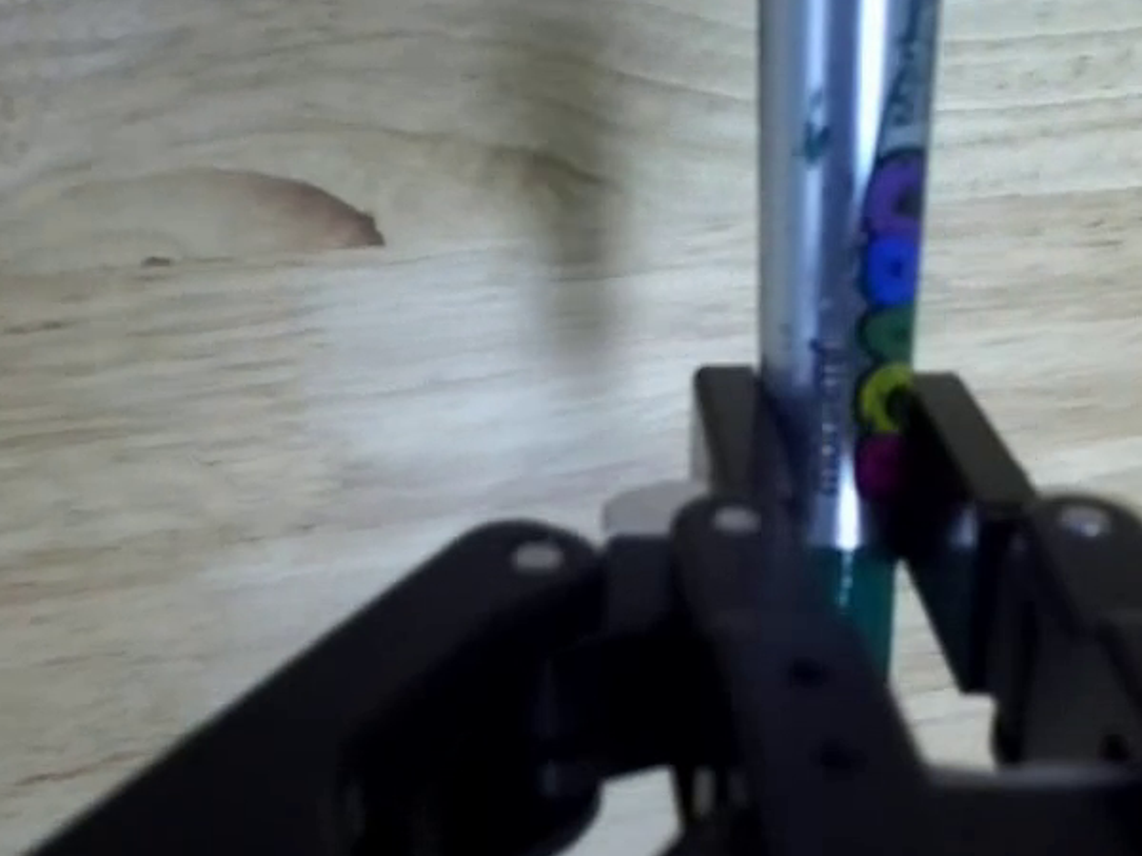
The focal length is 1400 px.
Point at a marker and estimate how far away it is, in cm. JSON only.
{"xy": [849, 103], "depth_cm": 15.0}
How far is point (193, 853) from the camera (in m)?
0.086
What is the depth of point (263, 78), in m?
0.227
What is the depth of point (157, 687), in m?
0.250
